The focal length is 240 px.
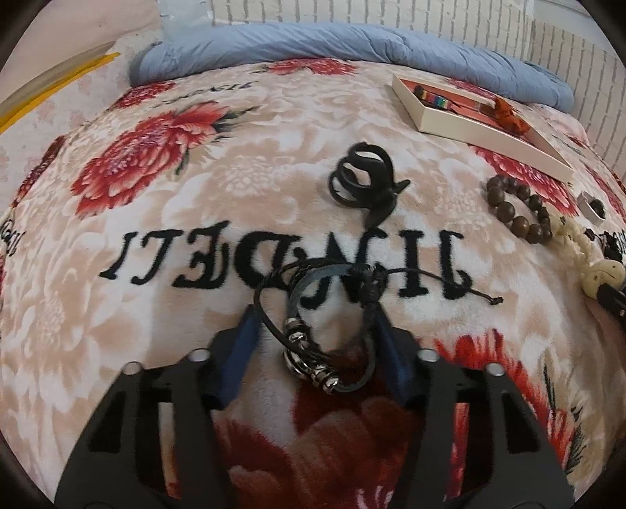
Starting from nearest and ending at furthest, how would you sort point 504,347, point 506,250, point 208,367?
point 208,367, point 504,347, point 506,250

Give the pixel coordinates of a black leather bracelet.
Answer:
(325, 325)

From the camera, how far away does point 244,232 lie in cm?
15.8

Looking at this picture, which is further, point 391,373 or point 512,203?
point 512,203

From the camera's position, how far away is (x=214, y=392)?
0.061 metres

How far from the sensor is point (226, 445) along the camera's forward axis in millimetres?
76

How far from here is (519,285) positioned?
12.9cm

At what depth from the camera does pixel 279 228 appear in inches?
6.35

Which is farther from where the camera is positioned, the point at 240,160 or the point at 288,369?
the point at 240,160

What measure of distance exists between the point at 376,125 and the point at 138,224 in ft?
0.876

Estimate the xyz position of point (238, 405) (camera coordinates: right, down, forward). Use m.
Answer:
(-0.034, 0.072, 0.090)

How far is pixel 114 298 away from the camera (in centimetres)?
12.1

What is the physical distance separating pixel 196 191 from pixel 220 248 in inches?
2.80

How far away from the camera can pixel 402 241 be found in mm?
153

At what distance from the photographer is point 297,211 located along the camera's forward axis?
6.71 inches

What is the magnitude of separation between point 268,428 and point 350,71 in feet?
2.258

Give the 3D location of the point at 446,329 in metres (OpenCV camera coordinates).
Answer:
(0.074, 0.044, 0.115)

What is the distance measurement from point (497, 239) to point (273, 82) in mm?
463
